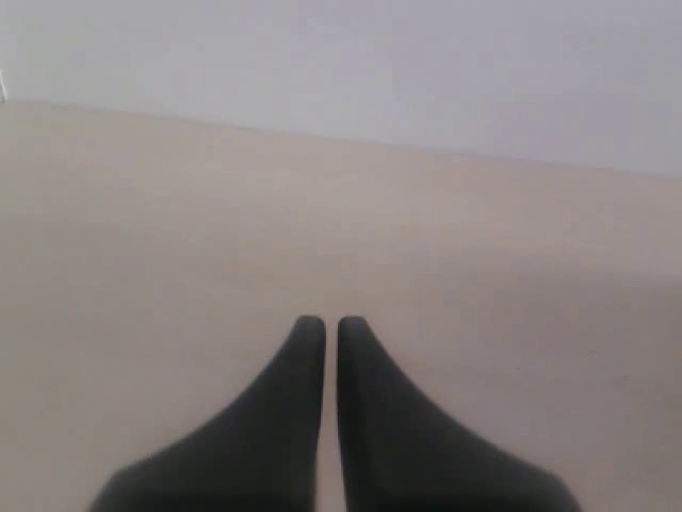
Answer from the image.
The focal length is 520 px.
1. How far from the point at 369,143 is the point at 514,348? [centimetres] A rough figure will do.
roughly 35 centimetres
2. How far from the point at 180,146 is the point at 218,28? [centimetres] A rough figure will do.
roughly 14 centimetres
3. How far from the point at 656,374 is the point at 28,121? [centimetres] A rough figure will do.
roughly 69 centimetres
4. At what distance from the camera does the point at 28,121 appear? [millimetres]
The point at 28,121 sits about 640 millimetres away.
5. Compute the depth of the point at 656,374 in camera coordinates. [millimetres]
Roughly 361 millimetres.
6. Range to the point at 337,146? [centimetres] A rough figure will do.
Around 64 centimetres.
